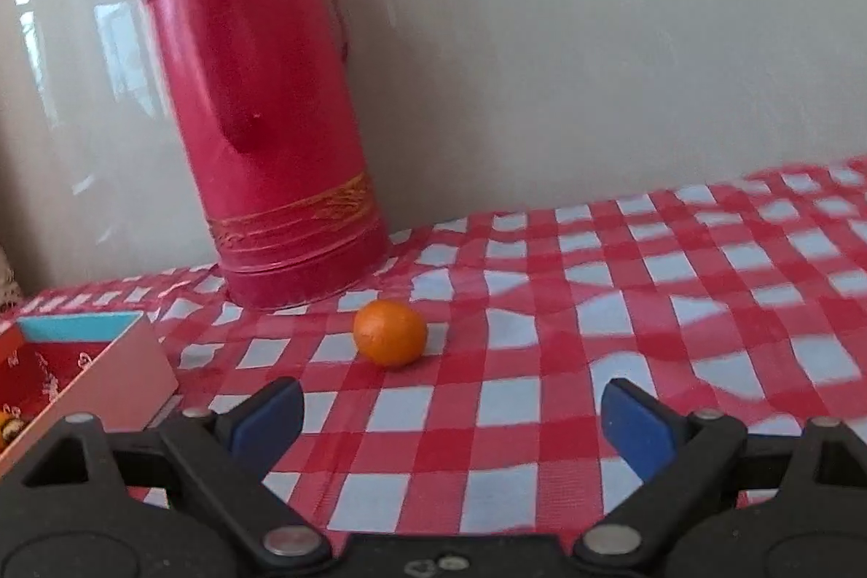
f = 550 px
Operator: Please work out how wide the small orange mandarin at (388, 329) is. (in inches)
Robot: About 1.5in, judging by the image.
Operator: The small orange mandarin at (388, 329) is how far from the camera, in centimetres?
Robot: About 26.7cm from the camera.
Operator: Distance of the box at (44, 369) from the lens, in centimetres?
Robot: The depth is 31.9cm.
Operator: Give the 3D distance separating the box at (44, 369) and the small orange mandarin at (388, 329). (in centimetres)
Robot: It's about 28.6cm.
